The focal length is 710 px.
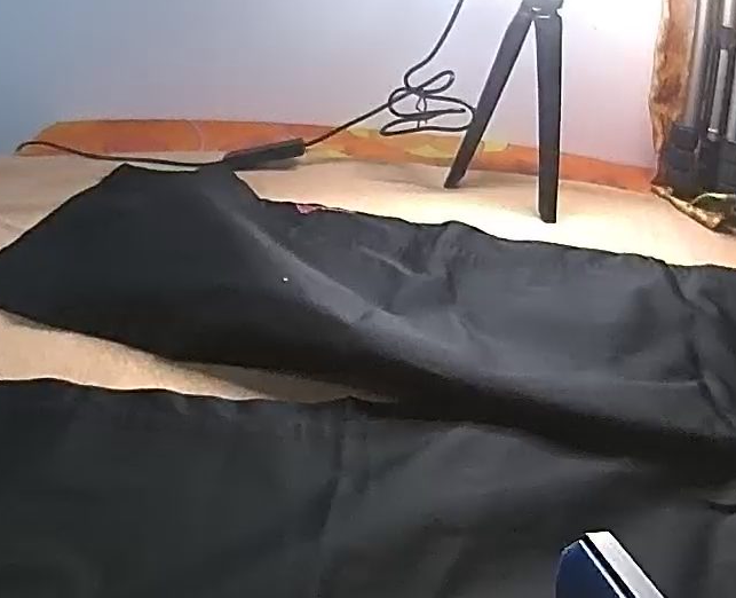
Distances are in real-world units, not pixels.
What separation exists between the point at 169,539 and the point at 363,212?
317 mm

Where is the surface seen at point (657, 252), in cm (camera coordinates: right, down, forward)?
(22.9, -3.7, 52.1)

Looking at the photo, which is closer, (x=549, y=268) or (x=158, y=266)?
(x=158, y=266)

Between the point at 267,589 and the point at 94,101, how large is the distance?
0.587 meters

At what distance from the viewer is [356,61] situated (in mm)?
634

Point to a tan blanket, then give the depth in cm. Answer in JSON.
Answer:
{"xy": [93, 351], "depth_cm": 38.3}

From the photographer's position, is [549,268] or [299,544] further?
[549,268]

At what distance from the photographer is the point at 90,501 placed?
11.33 inches

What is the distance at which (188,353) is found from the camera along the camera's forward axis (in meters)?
0.377

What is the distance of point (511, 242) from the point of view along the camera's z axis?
50.5 cm

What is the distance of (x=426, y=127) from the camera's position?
553 mm

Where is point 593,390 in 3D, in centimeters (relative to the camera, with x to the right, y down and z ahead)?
(11.7, 4.5, 34.8)

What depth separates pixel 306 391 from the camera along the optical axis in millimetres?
362

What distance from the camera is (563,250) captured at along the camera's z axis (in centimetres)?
49.8

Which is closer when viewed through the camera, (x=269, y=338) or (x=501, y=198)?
(x=269, y=338)

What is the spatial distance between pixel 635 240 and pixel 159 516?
0.416 meters

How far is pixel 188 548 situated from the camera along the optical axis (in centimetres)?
27.2

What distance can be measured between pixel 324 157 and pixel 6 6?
383mm
